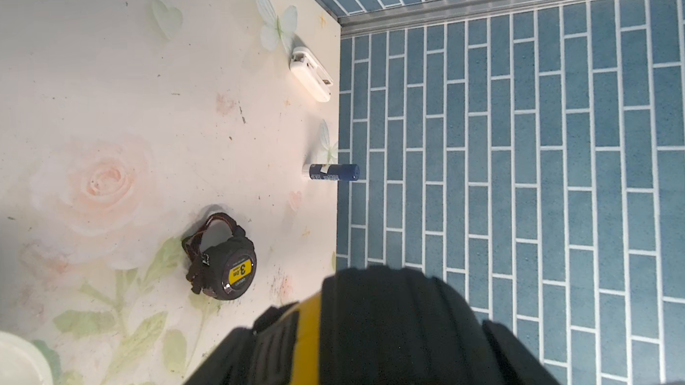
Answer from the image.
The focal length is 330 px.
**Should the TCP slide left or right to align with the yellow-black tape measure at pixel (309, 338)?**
left

